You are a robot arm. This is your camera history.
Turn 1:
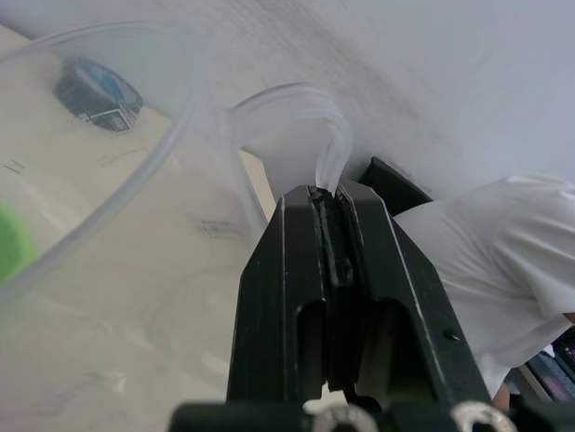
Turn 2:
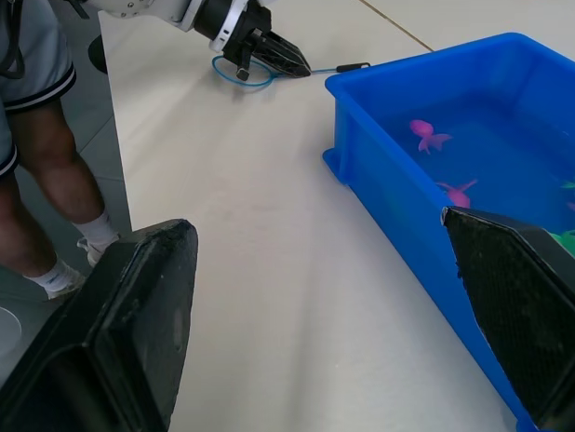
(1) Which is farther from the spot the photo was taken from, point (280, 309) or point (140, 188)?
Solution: point (140, 188)
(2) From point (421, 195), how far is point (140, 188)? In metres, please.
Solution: 0.240 m
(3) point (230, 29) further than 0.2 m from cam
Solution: yes
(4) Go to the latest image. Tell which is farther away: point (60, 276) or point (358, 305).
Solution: point (60, 276)
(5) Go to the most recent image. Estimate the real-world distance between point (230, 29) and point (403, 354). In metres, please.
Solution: 0.338 m
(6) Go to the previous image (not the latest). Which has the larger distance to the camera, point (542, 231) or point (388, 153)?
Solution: point (388, 153)
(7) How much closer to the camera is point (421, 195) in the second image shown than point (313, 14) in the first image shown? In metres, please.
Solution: 0.388 m
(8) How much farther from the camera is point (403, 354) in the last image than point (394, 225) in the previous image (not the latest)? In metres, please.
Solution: 0.157 m
